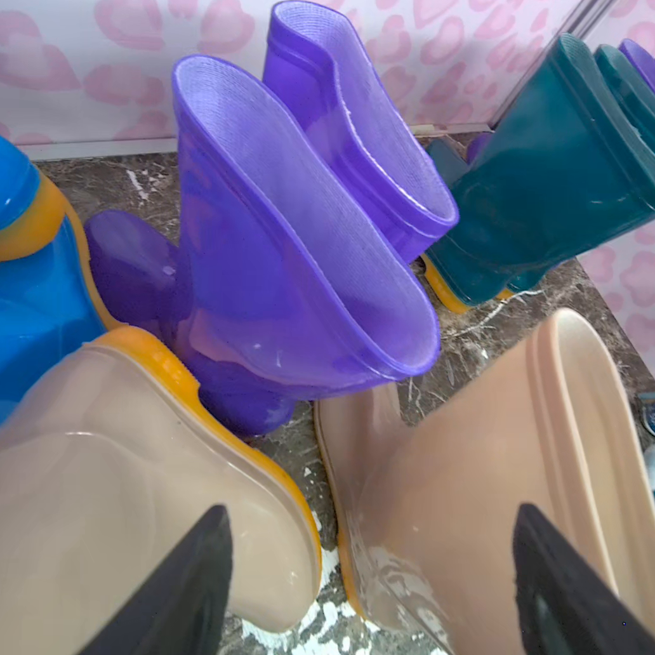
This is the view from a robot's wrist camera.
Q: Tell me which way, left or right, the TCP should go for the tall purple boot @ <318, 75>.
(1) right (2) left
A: (2) left
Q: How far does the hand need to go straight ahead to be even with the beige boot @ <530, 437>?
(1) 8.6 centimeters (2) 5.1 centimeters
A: (1) 8.6 centimeters
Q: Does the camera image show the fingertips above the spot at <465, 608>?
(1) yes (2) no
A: (1) yes
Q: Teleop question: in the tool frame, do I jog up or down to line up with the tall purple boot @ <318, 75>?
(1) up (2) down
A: (1) up
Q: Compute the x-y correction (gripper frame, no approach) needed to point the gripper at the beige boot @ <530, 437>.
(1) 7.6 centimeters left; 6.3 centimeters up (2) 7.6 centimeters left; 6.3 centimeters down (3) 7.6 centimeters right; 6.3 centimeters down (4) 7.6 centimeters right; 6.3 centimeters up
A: (3) 7.6 centimeters right; 6.3 centimeters down
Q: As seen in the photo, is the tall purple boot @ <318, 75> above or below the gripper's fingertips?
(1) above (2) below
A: (1) above
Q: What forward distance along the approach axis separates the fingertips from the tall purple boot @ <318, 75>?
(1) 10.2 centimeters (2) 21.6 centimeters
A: (2) 21.6 centimeters
